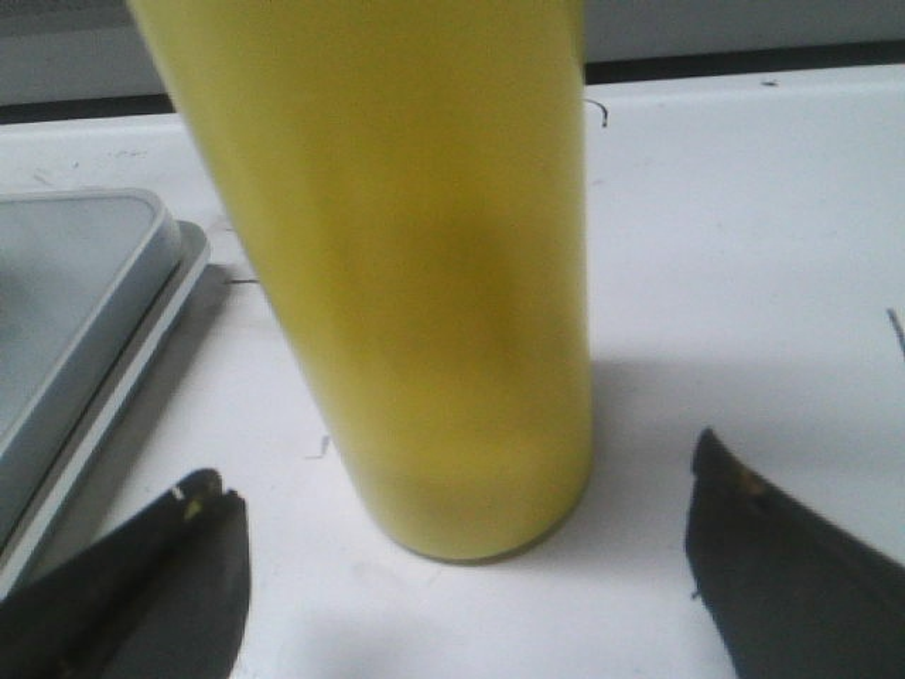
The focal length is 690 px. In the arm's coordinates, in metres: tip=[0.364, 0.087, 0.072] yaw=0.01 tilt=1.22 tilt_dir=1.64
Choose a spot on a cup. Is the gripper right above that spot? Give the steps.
Cup: at (390, 142)
Going straight down, the gripper lands at: (503, 648)
Offset right in the image ≈ 0.000 m
Offset up in the image ≈ 0.014 m
Image right, in the arm's axes = (cos(yaw), sin(yaw)) = (cos(0.01), sin(0.01)) = (1.000, 0.010)
Image up, in the arm's axes = (-sin(yaw), cos(yaw)) = (-0.010, 1.000)
Move = offset right · image right + offset up · image up = 0.000 · (1.000, 0.010) + 0.014 · (-0.010, 1.000) = (0.000, 0.014) m
Goal = tip + move = (0.364, 0.087) + (0.000, 0.014) = (0.364, 0.101) m
Length of the move = √(0.000² + 0.014²) = 0.014 m
Lined up (within 0.02 m)? 0.014 < 0.02, so yes
